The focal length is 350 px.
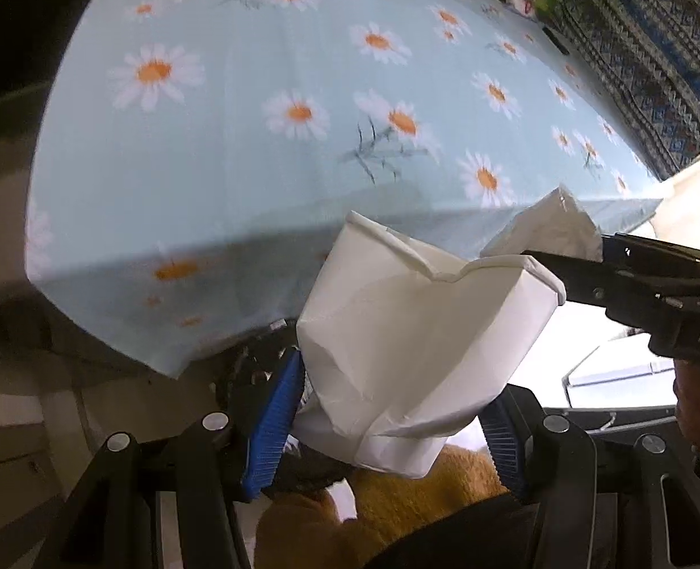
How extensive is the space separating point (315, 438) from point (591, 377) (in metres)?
1.577

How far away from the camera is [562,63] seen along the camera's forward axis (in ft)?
1.442

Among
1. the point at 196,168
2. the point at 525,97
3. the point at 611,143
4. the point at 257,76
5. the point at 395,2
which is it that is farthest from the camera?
the point at 611,143

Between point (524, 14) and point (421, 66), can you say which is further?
point (524, 14)

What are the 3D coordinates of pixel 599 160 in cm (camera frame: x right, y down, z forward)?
(32.3, -16.1, 35.2)

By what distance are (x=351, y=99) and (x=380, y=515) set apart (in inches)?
14.91

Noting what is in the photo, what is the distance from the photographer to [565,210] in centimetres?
13.1

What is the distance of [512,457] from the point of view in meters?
0.070

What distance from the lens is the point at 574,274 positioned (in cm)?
11.6

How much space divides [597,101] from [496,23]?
0.815 feet

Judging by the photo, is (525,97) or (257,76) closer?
(257,76)

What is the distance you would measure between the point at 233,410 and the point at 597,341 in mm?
1966

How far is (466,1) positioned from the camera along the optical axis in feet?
1.217

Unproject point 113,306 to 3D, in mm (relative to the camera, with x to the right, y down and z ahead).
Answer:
(-146, 15, 180)

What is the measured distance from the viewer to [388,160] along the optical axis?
209 millimetres

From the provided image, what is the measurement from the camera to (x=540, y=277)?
0.093m

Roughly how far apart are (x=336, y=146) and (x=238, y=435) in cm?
17.0

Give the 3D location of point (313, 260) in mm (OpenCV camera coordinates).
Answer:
(-25, -16, 235)

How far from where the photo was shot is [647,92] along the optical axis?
1.405 ft

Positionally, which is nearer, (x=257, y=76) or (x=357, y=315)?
(x=357, y=315)

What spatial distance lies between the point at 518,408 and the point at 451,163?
193 millimetres

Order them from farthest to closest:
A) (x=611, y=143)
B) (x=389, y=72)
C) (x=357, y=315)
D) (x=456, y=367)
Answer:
(x=611, y=143), (x=389, y=72), (x=357, y=315), (x=456, y=367)

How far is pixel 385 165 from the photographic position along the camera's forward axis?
20.7 centimetres
